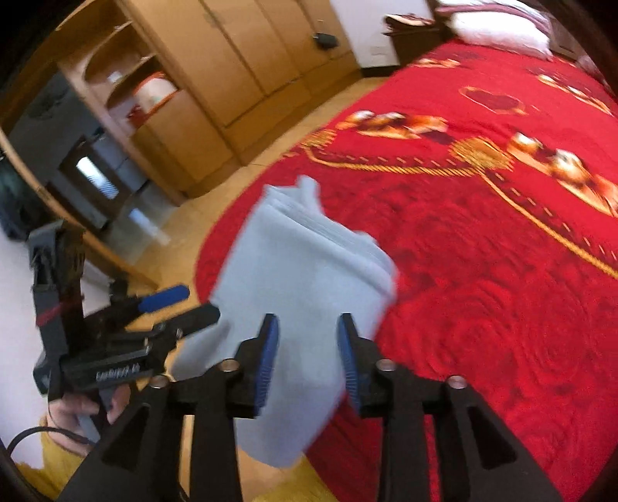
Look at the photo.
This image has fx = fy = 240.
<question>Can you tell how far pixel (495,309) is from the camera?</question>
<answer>about 0.125 m</answer>
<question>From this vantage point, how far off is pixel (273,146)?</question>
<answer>about 1.611 m</answer>
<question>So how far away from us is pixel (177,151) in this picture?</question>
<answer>about 1.322 m</answer>
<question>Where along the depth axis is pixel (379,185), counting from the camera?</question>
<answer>about 0.241 m</answer>
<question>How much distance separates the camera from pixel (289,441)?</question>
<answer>about 0.129 m</answer>
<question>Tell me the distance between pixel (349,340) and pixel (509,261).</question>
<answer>about 0.146 m</answer>
